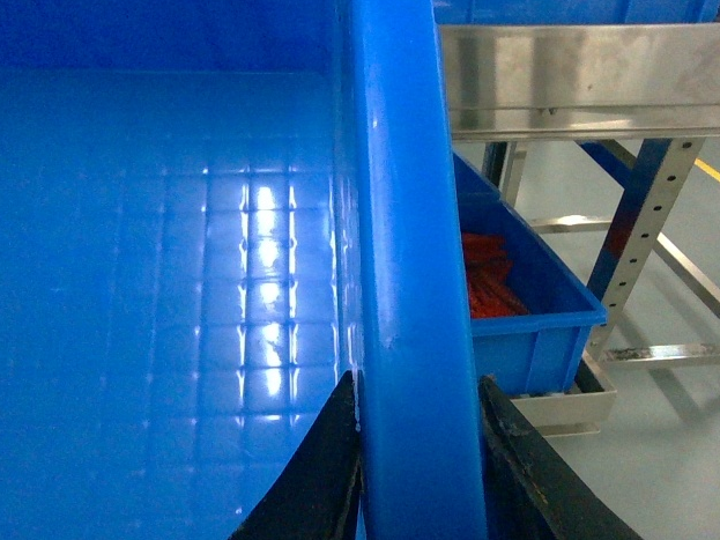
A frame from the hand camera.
Query: Which one is closer up, the surface at column 249, row 341 or the surface at column 436, row 104?
(A) the surface at column 249, row 341
(B) the surface at column 436, row 104
Result: B
Query: Work out how far the surface at column 104, row 101 is from the camera's viewpoint.
(A) 8 cm
(B) 27 cm
(C) 15 cm
(D) 5 cm
Result: B
Query: camera to the surface at column 602, row 28 distance pls
(A) 15 cm
(B) 41 cm
(C) 68 cm
(D) 25 cm
Result: B
Query: From the camera's point of view, is the surface at column 242, row 223 more than 10 cm away?
(A) Yes
(B) No
Result: A
